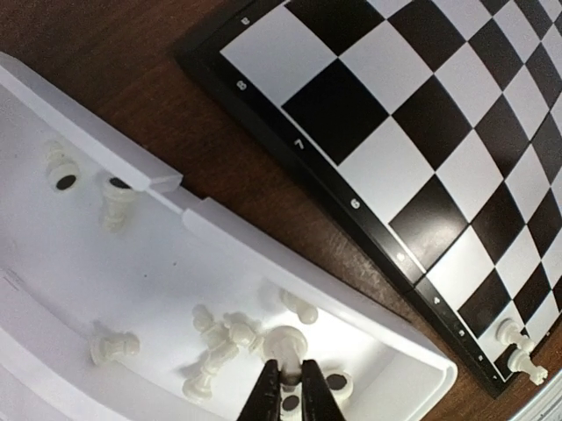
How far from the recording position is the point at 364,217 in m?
0.116

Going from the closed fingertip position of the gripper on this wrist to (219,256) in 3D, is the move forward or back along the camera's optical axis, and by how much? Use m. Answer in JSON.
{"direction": "forward", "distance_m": 0.031}

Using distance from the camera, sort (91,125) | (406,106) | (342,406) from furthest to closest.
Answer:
(342,406), (406,106), (91,125)

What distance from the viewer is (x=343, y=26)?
102mm

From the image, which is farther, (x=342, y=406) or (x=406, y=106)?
(x=342, y=406)

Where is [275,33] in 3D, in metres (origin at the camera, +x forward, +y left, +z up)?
(0.100, 0.005, 0.072)

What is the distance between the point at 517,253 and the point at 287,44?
0.156m

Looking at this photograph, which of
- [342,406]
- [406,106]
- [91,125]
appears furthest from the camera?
[342,406]

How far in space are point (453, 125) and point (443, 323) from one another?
9.6 centimetres

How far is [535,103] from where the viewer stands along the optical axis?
0.384 feet

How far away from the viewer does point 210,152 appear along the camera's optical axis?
0.121 meters

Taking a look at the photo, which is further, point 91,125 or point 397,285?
point 397,285

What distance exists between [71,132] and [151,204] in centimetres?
4.9

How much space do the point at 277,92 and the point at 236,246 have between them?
0.196 ft

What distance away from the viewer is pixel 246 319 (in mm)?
129

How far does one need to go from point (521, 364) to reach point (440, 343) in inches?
2.55

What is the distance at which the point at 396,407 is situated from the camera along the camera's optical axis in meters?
0.119

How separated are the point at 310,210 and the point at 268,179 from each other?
0.075 ft

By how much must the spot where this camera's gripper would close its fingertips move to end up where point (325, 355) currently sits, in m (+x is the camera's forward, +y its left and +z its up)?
(0.045, -0.017, -0.016)

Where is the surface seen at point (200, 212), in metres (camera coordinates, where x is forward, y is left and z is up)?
(0.088, 0.027, 0.002)

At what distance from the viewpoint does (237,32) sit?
0.098m

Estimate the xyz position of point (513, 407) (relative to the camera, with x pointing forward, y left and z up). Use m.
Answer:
(0.180, -0.207, -0.174)

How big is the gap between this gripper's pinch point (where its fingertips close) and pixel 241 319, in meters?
0.042

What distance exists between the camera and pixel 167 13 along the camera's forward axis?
107 mm

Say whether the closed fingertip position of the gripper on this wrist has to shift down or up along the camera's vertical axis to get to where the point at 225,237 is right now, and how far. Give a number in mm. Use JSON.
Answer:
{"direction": "up", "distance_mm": 48}

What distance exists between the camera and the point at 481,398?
0.169 m
